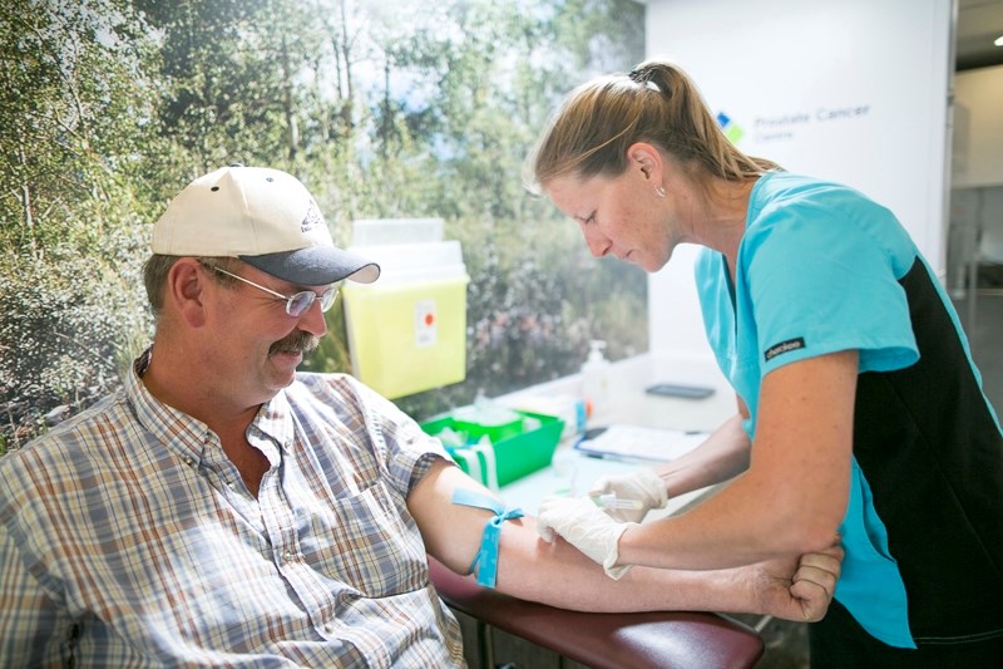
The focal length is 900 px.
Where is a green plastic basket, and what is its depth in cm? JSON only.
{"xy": [512, 446], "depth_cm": 146.8}
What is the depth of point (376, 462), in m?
1.165
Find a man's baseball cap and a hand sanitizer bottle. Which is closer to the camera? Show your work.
Man's baseball cap: pixel (257, 227), depth ≈ 102.1 cm
Hand sanitizer bottle: pixel (596, 378), depth ≈ 188.6 cm
Compare the depths: 102.1 < 188.6
Closer: man's baseball cap
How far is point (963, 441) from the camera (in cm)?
91.1
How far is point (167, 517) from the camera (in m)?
0.967
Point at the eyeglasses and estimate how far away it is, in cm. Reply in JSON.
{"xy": [290, 300], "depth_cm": 104.1}
